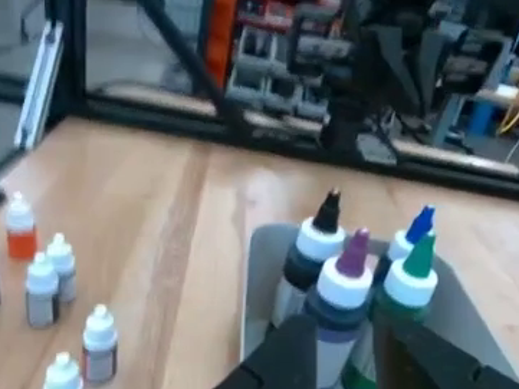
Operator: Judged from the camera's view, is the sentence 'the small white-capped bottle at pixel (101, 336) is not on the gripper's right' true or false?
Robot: true
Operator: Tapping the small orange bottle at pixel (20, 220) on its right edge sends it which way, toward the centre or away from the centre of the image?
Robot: away from the centre
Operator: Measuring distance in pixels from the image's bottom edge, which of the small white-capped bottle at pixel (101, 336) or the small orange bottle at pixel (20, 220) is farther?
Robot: the small orange bottle
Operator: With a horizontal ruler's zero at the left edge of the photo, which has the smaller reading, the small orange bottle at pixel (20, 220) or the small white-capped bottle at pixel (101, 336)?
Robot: the small orange bottle
